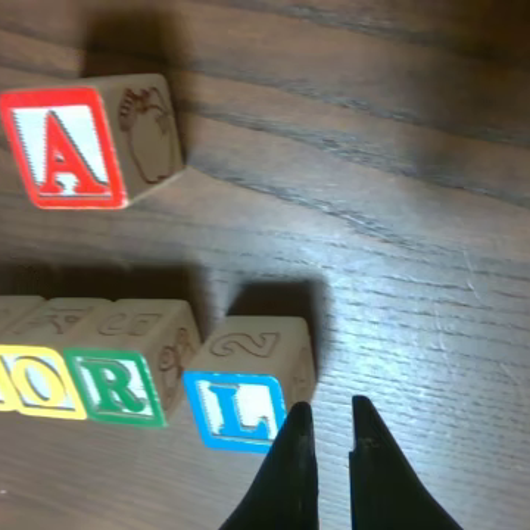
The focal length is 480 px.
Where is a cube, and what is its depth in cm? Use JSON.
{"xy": [249, 376], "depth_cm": 13.2}
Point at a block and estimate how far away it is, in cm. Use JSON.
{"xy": [92, 133], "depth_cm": 11.1}
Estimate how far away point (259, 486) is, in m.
0.063
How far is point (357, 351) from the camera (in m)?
0.157
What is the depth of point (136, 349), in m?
0.140
